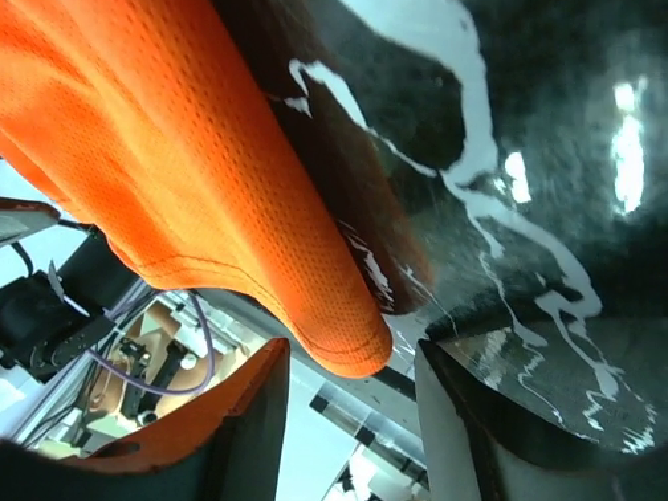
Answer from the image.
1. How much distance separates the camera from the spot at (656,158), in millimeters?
Estimated at 45 millimeters.
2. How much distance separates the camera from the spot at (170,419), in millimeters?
Estimated at 88 millimeters.
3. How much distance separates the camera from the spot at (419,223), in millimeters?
Estimated at 87 millimeters.
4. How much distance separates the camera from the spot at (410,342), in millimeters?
Estimated at 163 millimeters.
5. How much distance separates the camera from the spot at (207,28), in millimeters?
Estimated at 70 millimeters.
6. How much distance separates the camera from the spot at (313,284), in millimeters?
Estimated at 110 millimeters.
